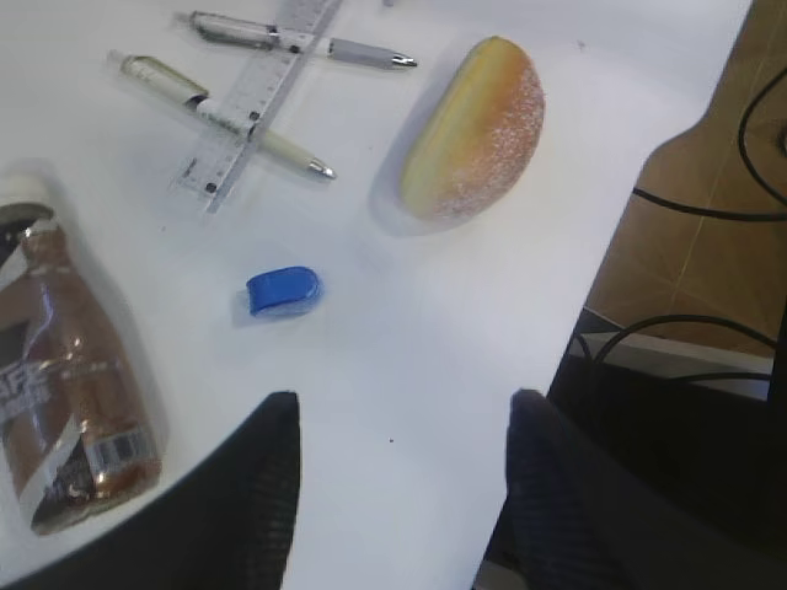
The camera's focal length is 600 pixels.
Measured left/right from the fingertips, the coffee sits 14 centimetres left.
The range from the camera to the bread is 32 centimetres.
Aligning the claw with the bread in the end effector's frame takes 4 centimetres right and 3 centimetres up.
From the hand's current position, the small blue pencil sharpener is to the left.
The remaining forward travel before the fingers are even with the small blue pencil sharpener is 18 centimetres.
